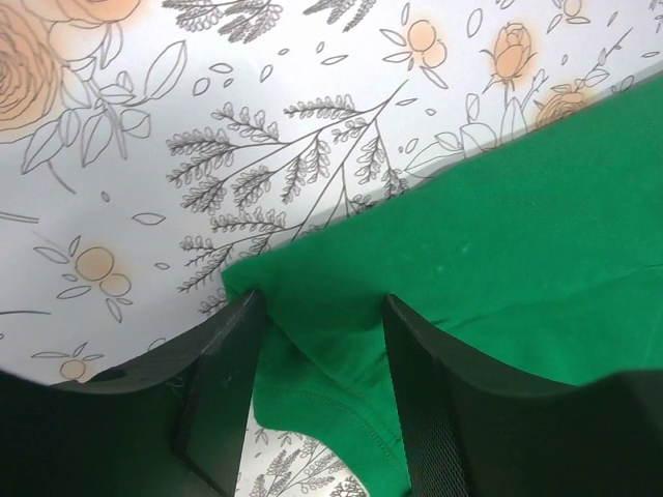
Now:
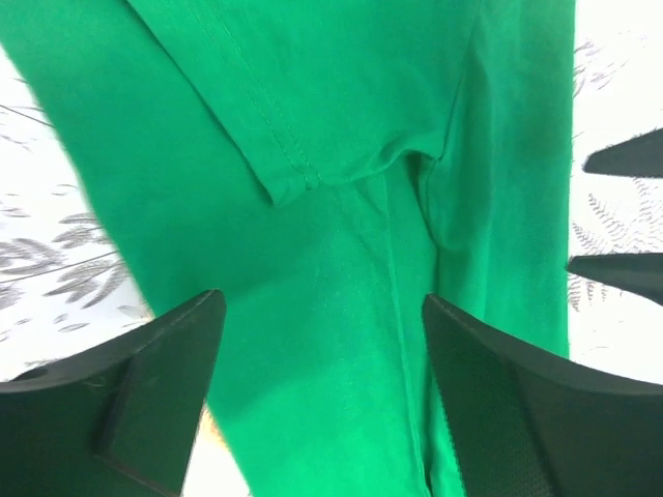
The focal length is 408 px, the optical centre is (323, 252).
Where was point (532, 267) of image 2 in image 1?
out of view
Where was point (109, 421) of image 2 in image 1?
on the gripper
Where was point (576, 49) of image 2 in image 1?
out of view
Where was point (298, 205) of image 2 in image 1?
out of view
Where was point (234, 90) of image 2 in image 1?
out of view
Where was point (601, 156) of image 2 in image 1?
out of view
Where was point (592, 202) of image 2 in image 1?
out of view
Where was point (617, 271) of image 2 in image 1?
moved
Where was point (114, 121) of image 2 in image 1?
out of view
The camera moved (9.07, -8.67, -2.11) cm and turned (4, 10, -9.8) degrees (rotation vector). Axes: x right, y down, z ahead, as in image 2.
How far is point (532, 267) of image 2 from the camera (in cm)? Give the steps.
Same point in image 1: out of view, so can't triangulate
Estimated depth ≈ 24.4 cm
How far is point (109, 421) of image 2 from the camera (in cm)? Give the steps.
Same point in image 1: it moves with the camera, so can't triangulate
Estimated depth ≈ 7.2 cm
